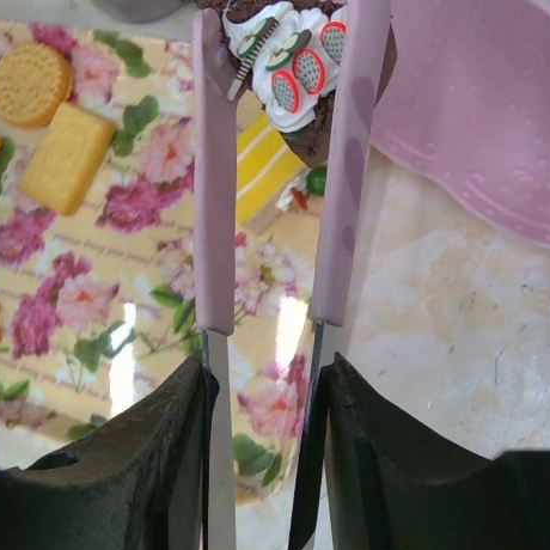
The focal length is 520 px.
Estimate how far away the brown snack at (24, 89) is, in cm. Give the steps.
Physical span ≈ 4.7 cm
Edges: (2, 117), (56, 51)
Span in pixels = sqrt((56 - 2)^2 + (117 - 51)^2) = 85 px
Distance from the camera = focal length * physical span / span in pixels = 520 * 4.7 / 85 = 28.8 cm
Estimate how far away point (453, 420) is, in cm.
23.7
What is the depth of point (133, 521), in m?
0.061
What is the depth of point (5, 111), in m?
0.282
